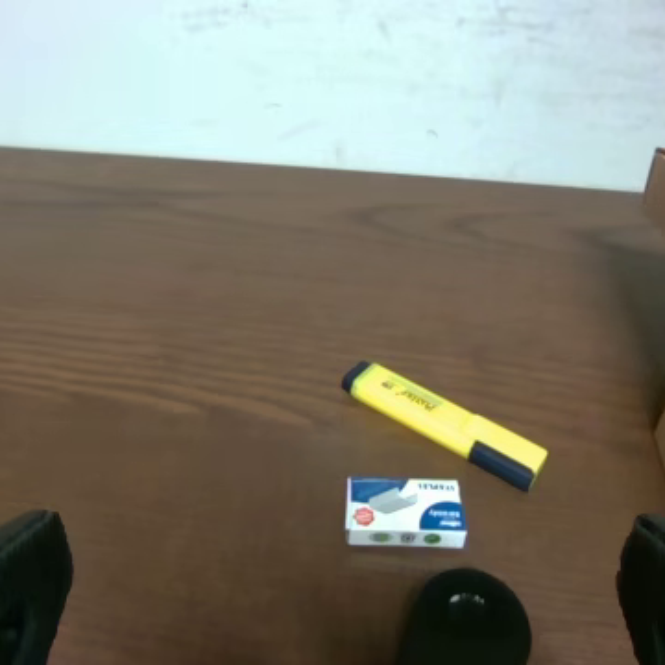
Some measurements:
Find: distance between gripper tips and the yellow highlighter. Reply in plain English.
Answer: It's 22.5 cm.
